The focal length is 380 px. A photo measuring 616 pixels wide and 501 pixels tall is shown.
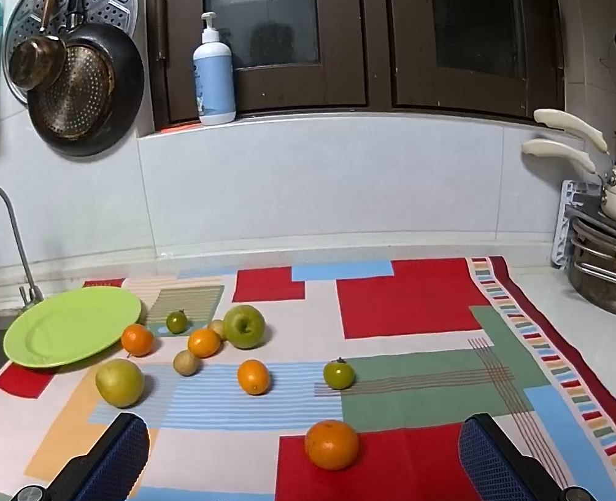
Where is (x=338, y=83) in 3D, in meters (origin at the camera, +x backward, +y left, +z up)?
(-0.584, -0.050, 0.278)

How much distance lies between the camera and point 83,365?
386mm

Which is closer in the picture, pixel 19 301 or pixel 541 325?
pixel 541 325

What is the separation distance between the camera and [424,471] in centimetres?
24.4

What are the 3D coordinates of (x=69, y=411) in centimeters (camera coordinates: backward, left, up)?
(-31.2, 25.1, -15.9)

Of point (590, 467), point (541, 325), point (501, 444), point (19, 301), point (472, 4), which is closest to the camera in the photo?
point (501, 444)

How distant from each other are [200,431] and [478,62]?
0.691m

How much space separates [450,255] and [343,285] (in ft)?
0.638

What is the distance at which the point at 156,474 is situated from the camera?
0.247 meters

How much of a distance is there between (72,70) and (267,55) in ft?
1.035

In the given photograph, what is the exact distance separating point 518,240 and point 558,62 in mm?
371

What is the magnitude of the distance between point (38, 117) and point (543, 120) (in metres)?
0.795

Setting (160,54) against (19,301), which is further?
(19,301)

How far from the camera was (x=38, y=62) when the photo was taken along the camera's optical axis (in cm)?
39.8

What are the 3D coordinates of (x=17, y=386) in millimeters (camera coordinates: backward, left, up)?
(-338, 357, -151)

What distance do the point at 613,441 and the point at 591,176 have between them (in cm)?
51.0

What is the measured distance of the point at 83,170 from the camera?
0.554 m

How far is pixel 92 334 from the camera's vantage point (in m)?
0.446

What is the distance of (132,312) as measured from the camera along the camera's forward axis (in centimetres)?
48.2

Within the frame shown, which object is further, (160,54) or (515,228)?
(515,228)

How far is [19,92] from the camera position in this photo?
48.9cm

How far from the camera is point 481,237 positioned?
1.977 feet

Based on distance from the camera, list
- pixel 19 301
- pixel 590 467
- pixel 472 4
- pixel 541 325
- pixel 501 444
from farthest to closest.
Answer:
pixel 19 301 → pixel 472 4 → pixel 541 325 → pixel 590 467 → pixel 501 444
